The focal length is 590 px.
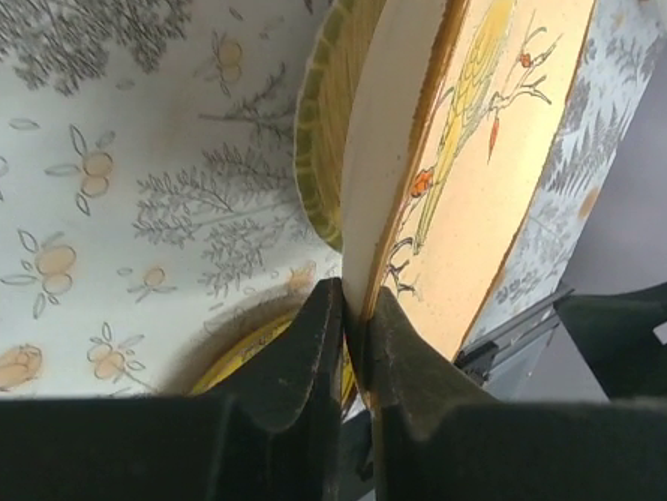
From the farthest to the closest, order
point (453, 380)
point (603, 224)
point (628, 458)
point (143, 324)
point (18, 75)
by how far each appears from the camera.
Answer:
point (603, 224)
point (143, 324)
point (18, 75)
point (453, 380)
point (628, 458)

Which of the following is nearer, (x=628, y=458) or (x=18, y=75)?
(x=628, y=458)

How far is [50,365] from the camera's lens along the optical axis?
0.744 feet

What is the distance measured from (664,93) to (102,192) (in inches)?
23.71

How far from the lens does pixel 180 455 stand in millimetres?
35

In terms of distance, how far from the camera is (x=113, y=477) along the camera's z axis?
0.106 feet

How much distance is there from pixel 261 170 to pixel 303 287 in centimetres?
8.7

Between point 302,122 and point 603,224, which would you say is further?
point 603,224

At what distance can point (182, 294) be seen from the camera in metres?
0.257

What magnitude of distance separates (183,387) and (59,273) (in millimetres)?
102

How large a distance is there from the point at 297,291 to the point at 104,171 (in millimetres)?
139

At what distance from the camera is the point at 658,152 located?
61.8 cm

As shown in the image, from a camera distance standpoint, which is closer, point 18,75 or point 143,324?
point 18,75

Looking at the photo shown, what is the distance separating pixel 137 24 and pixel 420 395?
0.157m

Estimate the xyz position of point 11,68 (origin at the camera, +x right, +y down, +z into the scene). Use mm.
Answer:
(-90, -51, 165)

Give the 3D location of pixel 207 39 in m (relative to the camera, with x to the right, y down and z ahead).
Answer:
(-0.044, -0.074, 0.204)

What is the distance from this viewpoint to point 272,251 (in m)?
0.285

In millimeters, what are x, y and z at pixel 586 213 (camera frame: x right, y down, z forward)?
(283, -41, 640)

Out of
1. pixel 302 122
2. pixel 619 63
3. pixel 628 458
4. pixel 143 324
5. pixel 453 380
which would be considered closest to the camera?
pixel 628 458

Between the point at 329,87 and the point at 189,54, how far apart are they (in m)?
0.055

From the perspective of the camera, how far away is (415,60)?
0.122 metres

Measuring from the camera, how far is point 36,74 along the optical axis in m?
0.171

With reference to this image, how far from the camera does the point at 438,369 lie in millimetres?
89
